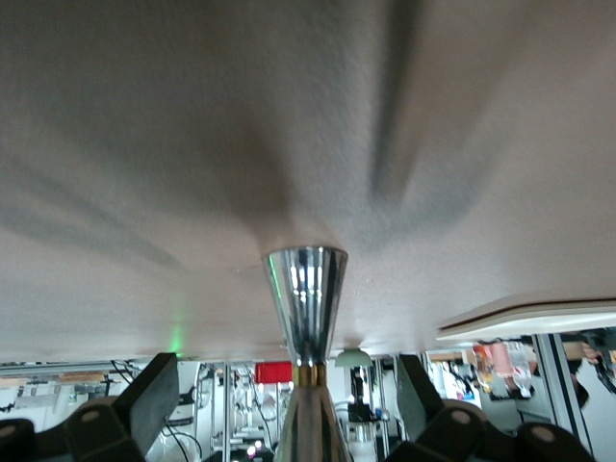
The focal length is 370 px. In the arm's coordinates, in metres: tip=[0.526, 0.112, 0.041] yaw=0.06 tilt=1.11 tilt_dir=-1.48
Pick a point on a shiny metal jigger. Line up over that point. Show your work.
Shiny metal jigger: at (306, 293)
Where the gripper would land: (287, 376)
Offset right in the picture: about 0.011 m
Offset up in the picture: about 0.012 m
Picture right, in the arm's axes = (cos(yaw), sin(yaw)) = (cos(0.06), sin(0.06)) = (0.998, 0.060)
Picture up, in the arm's axes = (-sin(yaw), cos(yaw)) = (-0.060, 0.998)
Move = offset right * picture right + offset up * picture up = 0.011 * (0.998, 0.060) + 0.012 * (-0.060, 0.998) = (0.010, 0.013) m
Target = tip + move = (0.526, 0.112) + (0.010, 0.013) = (0.536, 0.125) m
Distance to move = sqrt(0.010^2 + 0.013^2) = 0.016 m
Lined up already (within 0.02 m)? 0.016 < 0.02, so yes
